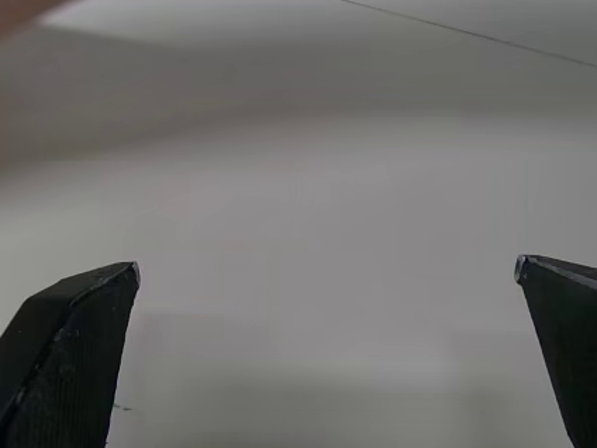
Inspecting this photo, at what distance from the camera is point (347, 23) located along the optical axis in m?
0.256

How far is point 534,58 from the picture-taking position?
28.2 cm

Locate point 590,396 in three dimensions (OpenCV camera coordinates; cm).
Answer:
(4.2, 2.5, 8.0)

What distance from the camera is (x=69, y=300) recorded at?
2.93 inches

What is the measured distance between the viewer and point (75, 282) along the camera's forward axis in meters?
0.085

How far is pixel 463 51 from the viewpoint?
26.9cm

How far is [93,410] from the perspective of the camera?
7.8 cm

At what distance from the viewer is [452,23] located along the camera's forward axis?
0.281 m

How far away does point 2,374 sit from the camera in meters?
0.062

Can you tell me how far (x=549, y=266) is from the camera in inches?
3.80
